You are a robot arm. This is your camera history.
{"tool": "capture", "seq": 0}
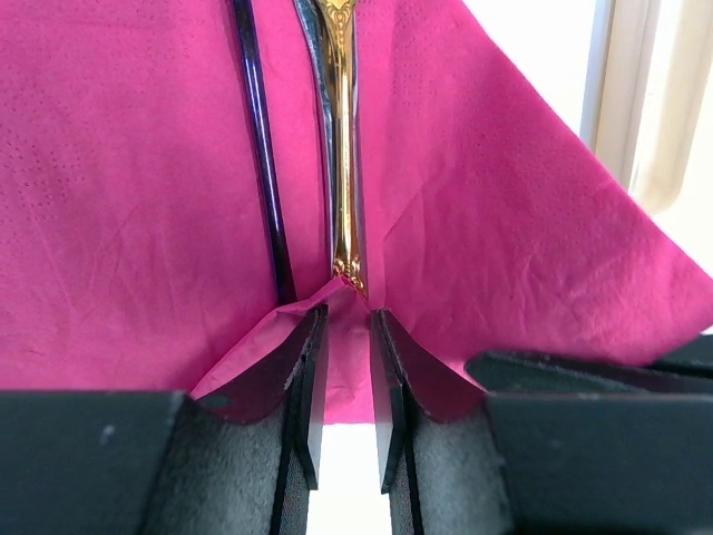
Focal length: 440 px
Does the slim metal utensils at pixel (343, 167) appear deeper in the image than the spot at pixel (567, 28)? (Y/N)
N
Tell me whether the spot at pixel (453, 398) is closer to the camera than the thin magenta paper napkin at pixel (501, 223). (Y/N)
Y
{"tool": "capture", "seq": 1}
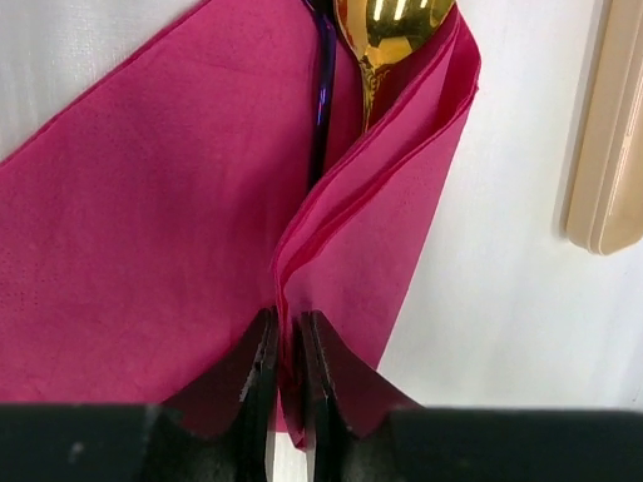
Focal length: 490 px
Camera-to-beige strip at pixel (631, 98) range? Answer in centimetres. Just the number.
22.6
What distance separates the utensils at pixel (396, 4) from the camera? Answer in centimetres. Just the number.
14.5
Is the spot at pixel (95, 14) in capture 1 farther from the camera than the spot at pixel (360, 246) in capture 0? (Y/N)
N
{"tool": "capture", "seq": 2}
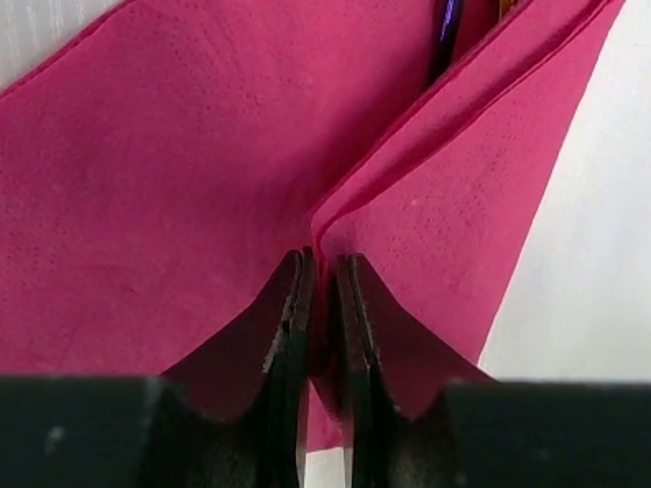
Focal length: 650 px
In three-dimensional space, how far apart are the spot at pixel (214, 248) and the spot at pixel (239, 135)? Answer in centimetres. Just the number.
2.8
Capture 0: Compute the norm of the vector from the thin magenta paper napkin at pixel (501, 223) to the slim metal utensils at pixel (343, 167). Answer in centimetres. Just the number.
5.7
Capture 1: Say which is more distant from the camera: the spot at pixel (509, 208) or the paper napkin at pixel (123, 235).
spot at pixel (509, 208)
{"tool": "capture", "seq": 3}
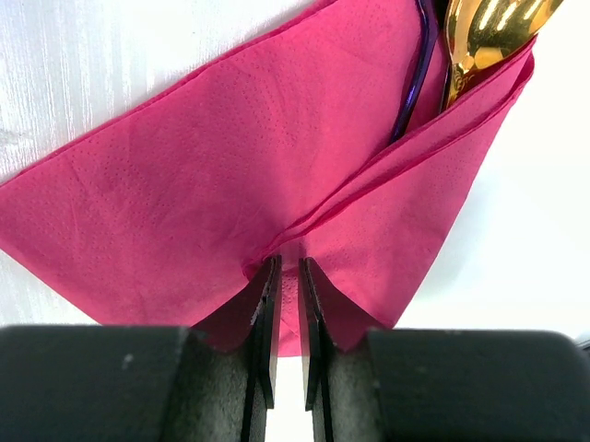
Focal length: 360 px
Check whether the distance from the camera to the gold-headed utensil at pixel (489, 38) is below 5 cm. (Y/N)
N
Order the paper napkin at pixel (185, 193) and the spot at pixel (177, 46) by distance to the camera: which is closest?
spot at pixel (177, 46)
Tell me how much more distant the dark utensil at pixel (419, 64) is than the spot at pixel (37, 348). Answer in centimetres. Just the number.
9.8
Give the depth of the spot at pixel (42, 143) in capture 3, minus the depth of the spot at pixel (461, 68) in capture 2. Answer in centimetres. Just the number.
-4.6
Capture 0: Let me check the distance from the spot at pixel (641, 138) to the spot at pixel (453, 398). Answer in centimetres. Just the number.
17.5
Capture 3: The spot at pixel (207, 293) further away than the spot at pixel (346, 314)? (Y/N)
Y
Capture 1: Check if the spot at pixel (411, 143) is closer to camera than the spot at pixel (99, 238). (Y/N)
N
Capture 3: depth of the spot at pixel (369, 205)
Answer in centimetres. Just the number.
14.6
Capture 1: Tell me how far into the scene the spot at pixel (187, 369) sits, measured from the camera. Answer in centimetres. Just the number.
17.0
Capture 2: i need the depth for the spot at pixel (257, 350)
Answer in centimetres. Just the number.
9.1
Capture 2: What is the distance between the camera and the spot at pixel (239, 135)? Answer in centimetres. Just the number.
13.7
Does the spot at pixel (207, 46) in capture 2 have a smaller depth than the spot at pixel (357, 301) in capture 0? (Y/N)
Y
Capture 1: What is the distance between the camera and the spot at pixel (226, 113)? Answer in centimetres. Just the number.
14.7
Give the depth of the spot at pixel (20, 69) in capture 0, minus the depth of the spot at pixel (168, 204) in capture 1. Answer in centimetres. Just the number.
-5.1
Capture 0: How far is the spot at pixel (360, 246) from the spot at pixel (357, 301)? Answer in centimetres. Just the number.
2.0
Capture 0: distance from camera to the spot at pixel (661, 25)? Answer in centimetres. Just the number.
17.2
